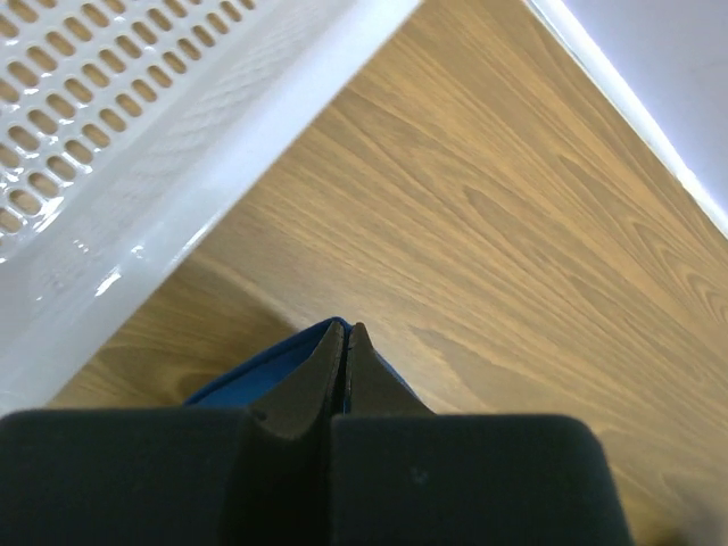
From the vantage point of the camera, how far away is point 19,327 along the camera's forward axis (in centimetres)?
9.7

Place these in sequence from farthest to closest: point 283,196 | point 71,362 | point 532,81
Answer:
point 532,81
point 283,196
point 71,362

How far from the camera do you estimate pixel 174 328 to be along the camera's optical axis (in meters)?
0.204

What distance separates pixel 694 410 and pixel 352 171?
392 mm

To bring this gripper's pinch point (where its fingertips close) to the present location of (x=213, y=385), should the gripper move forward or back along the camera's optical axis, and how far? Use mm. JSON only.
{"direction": "forward", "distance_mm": 44}

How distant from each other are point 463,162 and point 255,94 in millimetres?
182

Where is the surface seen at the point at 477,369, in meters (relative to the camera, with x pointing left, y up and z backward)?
(-0.071, -0.058, -0.286)

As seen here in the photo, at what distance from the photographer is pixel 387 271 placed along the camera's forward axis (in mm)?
255

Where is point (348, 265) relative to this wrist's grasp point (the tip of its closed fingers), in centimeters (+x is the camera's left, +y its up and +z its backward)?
(0.4, 2.6, -9.5)

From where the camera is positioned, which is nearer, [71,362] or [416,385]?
[71,362]

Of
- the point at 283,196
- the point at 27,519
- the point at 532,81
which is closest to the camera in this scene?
the point at 27,519

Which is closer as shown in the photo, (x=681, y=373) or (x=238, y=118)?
(x=238, y=118)

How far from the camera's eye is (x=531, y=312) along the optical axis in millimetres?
307

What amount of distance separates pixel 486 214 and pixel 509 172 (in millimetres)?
35

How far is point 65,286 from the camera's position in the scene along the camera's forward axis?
10.2 centimetres

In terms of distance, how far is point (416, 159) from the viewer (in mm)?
263

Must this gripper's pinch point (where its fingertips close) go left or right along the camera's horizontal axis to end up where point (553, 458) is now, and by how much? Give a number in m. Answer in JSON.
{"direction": "right", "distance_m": 0.019}

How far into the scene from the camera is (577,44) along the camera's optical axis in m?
0.324

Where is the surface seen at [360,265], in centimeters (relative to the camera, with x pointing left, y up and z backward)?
(0.4, 0.7, -24.7)

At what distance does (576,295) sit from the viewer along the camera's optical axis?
328mm

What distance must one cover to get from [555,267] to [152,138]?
0.266 meters

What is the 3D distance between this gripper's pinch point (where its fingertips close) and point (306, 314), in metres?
0.088

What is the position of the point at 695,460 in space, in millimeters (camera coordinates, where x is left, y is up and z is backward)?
(-304, -168, -407)

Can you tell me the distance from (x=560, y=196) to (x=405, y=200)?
131mm

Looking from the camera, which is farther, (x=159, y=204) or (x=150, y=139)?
(x=150, y=139)

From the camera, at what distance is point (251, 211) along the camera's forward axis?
0.220 meters

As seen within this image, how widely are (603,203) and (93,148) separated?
335 millimetres
